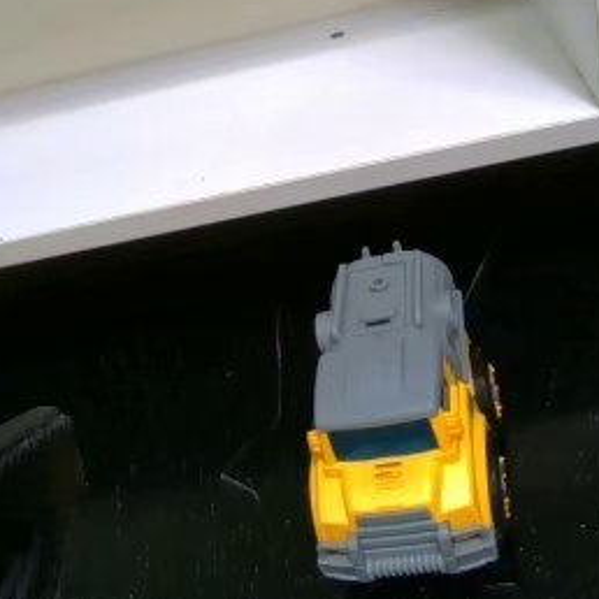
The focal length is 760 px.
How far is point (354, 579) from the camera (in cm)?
23.1
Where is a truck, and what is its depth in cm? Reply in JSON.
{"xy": [412, 502], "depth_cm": 21.9}
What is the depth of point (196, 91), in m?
0.401
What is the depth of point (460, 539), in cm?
22.4
